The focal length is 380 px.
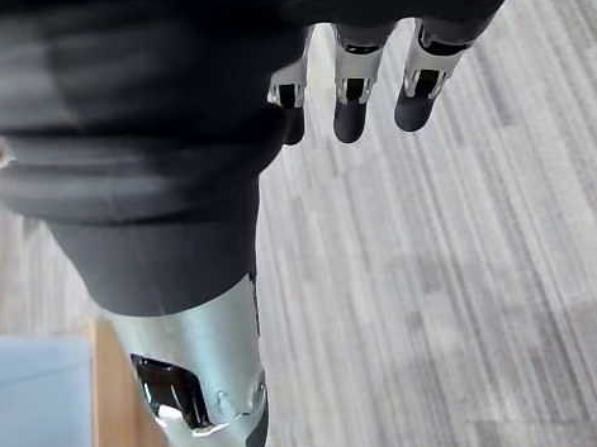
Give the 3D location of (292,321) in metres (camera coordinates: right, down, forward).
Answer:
(-0.013, 0.214, 0.851)

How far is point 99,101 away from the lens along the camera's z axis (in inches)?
1.90

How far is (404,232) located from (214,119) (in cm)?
66.6

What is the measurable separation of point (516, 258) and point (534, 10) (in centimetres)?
37.4

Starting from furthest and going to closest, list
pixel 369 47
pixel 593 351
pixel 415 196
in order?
pixel 415 196 → pixel 593 351 → pixel 369 47

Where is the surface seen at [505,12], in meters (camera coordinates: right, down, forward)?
(0.323, -0.332, 0.611)

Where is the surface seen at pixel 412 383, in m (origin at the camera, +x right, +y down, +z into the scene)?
(0.194, 0.270, 0.659)

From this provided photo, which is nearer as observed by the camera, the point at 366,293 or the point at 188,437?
the point at 188,437

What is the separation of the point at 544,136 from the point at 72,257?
2.130 ft

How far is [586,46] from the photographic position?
54.1 cm

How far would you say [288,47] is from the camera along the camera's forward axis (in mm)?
61

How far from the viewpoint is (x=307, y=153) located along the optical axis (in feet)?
2.81

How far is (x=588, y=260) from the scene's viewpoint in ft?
1.71

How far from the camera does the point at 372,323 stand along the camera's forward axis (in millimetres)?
719

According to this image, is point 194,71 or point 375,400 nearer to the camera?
point 194,71

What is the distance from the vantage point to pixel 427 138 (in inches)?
26.58

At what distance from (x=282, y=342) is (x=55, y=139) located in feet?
2.81

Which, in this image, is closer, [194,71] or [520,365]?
[194,71]

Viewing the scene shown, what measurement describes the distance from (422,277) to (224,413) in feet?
2.06

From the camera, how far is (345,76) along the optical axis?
0.16 m

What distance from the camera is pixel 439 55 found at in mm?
129

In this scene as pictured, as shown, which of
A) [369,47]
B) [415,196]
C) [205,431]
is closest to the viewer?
[205,431]

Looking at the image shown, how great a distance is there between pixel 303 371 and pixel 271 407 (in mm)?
133
